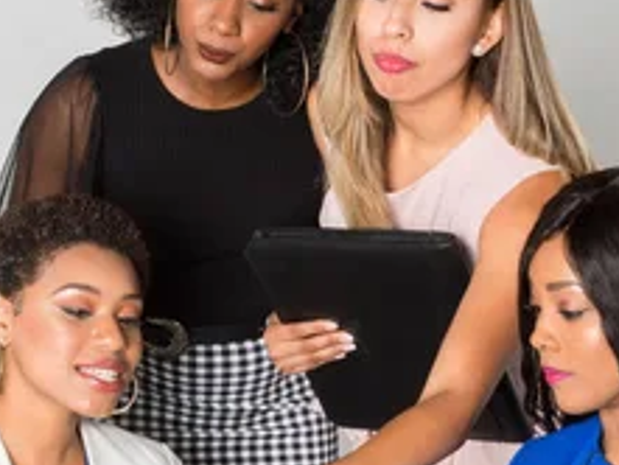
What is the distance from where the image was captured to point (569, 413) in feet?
9.50

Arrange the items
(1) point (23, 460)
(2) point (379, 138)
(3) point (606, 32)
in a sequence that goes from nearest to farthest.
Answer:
(1) point (23, 460) → (2) point (379, 138) → (3) point (606, 32)

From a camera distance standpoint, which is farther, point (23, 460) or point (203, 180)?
point (203, 180)

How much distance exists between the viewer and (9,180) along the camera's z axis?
356cm

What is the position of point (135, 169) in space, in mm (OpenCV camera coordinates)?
(-269, -97, 3550)

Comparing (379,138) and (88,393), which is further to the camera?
(379,138)

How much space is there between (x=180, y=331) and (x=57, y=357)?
1.82ft

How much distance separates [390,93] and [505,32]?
0.19m

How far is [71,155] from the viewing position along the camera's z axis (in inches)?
140

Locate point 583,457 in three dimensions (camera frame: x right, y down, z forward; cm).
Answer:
(35, 29, 289)

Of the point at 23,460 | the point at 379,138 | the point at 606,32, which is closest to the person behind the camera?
the point at 23,460

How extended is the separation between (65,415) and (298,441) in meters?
0.76

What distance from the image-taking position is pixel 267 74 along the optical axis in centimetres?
360

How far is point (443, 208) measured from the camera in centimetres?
338

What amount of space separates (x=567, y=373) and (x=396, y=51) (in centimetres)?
69

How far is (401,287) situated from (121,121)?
0.57 m

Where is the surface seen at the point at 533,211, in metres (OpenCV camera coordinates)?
(0.32, -0.03, 3.23)

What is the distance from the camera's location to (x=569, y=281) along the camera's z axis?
2827 mm

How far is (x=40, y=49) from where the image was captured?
210 inches

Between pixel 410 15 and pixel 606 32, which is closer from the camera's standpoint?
pixel 410 15

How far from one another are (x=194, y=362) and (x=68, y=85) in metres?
0.47

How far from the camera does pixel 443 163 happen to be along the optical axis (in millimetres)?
3398

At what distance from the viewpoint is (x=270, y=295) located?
3435 mm
